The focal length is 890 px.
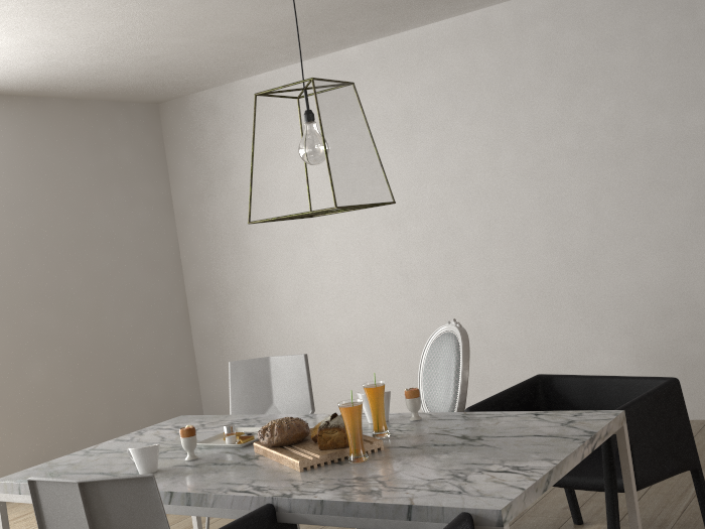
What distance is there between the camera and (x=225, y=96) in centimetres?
618

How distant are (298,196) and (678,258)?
2.44 m

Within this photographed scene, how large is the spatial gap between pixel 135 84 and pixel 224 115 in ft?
2.34

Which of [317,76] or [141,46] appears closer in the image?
[141,46]

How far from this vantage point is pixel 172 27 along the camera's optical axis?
448 centimetres

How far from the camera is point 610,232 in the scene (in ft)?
15.8

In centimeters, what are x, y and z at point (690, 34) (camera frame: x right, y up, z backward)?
(169, 115, -448)

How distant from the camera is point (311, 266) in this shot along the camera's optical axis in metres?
5.92

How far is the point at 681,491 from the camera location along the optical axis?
361 cm

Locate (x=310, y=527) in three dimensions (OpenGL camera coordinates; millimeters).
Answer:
(-178, -1111, -3810)

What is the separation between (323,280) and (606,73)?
2219mm

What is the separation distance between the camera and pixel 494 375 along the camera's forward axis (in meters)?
5.28

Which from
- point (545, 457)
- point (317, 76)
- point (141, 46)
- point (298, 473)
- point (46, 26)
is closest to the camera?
point (545, 457)

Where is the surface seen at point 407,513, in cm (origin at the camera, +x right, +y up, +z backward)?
(12, -55, -201)

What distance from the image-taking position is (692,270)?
460 cm

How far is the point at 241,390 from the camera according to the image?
12.5ft

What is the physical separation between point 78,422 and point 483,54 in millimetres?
3371

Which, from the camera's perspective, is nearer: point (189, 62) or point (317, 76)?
point (189, 62)

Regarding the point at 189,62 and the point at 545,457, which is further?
the point at 189,62

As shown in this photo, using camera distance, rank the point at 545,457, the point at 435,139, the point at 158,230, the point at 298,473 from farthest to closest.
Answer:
the point at 158,230 > the point at 435,139 > the point at 298,473 > the point at 545,457

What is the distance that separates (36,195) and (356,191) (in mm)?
3724

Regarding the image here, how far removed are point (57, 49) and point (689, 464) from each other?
356cm

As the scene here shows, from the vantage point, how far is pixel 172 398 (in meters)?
6.35
